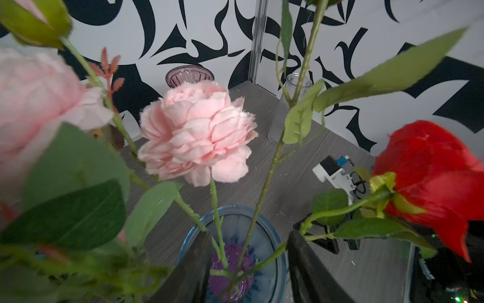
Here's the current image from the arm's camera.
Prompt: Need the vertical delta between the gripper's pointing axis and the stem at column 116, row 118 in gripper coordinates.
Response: In the wrist view, the vertical jog that puts the tool tip in line with the stem at column 116, row 118 is 53 millimeters up.

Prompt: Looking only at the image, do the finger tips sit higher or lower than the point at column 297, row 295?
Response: In the image, the finger tips appear higher than the point at column 297, row 295.

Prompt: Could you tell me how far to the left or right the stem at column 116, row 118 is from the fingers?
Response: Seen from the wrist camera, the stem at column 116, row 118 is offset from the fingertips by 84 millimeters to the left.

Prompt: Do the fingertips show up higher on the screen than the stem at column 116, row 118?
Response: No.

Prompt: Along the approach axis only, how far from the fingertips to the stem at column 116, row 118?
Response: The remaining forward travel before the fingers are even with the stem at column 116, row 118 is 44 millimeters.

